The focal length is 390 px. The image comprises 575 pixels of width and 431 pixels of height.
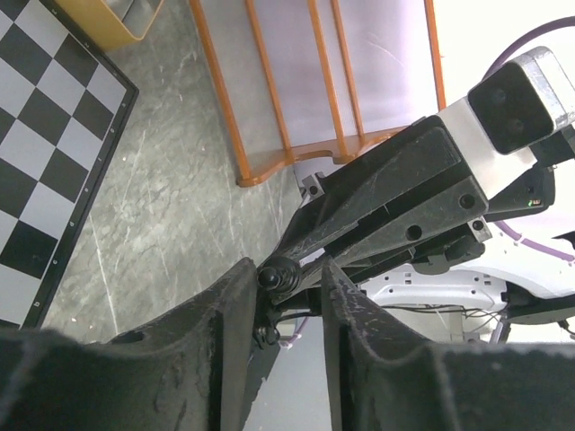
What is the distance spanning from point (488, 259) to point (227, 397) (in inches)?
14.59

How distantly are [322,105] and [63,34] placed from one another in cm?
46.1

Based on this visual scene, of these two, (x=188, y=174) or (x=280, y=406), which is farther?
(x=280, y=406)

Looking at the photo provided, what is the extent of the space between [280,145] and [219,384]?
65.0cm

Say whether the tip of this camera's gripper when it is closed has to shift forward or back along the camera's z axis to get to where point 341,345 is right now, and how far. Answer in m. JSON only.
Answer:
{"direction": "back", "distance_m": 0.081}

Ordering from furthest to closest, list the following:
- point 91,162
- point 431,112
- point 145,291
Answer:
point 431,112, point 145,291, point 91,162

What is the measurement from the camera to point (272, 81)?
0.69 m

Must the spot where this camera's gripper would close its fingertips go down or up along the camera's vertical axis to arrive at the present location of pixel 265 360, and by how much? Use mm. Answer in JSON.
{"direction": "down", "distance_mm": 199}

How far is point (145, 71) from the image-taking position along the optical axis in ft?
1.39

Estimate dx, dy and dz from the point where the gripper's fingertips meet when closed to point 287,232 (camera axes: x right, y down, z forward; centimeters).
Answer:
(0.0, -0.9, 7.3)

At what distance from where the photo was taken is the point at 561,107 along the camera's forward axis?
7.03 inches

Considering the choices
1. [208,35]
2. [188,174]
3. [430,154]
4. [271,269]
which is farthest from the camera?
[208,35]

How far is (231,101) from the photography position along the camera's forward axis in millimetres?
567

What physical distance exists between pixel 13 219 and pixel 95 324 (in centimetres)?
11.4

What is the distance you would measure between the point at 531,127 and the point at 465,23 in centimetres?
52.0

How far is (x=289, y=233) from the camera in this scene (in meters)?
0.22

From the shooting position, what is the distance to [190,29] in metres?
0.51

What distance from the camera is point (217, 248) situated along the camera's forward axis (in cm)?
50.7

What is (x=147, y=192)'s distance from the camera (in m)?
0.41

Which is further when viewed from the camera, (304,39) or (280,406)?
(304,39)

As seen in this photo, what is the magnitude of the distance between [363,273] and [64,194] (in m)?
0.23

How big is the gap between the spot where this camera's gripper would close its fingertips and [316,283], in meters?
0.05

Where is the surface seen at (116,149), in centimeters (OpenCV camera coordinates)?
(-16.2, -6.3, 37.5)

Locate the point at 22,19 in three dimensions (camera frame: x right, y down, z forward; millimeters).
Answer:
(-193, -143, 288)

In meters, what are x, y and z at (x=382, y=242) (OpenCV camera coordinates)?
(0.049, 0.014, 0.198)

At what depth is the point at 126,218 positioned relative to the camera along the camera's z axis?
376 mm

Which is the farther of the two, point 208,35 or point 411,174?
point 208,35
